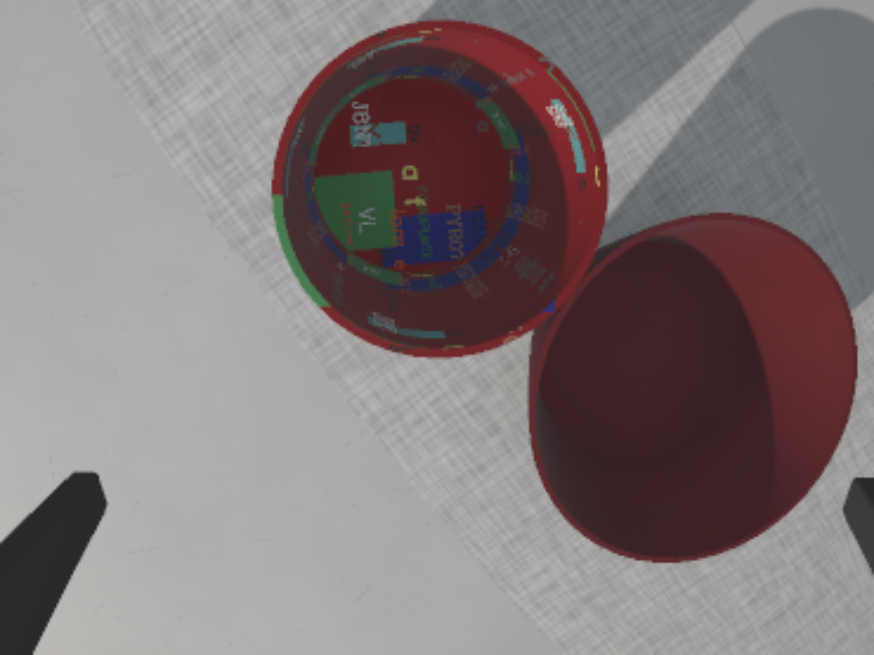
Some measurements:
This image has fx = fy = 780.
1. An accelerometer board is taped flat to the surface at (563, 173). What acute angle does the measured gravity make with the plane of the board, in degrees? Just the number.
1
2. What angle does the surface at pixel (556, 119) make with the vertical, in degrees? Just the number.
1
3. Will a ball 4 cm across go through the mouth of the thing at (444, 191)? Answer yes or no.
Yes
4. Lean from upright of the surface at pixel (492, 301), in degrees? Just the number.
1
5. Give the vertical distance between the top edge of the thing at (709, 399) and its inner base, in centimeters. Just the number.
6
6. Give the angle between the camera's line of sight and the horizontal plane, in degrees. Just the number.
75
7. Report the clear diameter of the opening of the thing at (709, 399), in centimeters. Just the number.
13
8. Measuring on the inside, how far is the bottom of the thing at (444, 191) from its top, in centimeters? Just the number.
10
